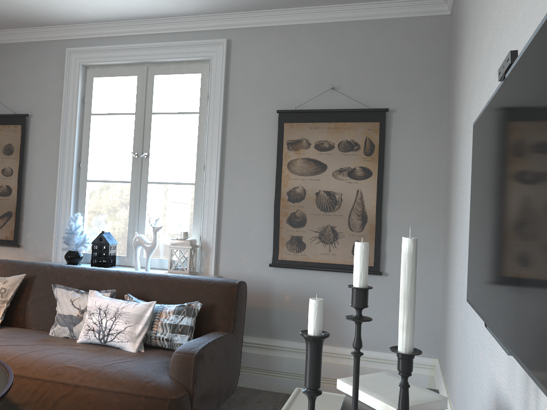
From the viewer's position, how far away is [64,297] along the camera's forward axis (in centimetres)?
291

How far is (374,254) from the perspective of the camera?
3207 mm

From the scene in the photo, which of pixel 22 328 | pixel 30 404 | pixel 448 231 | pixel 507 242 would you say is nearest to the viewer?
pixel 507 242

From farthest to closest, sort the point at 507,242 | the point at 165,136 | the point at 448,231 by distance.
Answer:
the point at 165,136 > the point at 448,231 > the point at 507,242

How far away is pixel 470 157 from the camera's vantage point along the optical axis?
77.3 inches

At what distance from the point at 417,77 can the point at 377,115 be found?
37 centimetres

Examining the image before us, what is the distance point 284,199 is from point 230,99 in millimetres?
882

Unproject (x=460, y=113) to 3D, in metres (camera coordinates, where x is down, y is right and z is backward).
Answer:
(-0.44, 0.95, -2.39)

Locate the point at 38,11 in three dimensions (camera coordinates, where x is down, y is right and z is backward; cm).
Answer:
(-148, -182, -368)

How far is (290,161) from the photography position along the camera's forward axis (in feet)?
11.1

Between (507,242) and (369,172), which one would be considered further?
(369,172)

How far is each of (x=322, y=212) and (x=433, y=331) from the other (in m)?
1.07

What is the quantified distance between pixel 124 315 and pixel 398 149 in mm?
2049

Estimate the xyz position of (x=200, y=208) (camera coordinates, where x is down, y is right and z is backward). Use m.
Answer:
(0.05, -0.56, -3.65)

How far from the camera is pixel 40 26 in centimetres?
399

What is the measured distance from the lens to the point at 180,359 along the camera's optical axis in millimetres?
2343

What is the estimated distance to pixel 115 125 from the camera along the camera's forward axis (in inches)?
153

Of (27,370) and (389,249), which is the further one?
(389,249)

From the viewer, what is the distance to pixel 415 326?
3149 mm

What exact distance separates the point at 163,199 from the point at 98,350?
1.41 metres

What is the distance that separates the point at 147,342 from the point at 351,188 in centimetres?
164

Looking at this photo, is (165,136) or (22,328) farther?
(165,136)

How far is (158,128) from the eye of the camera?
3786 mm
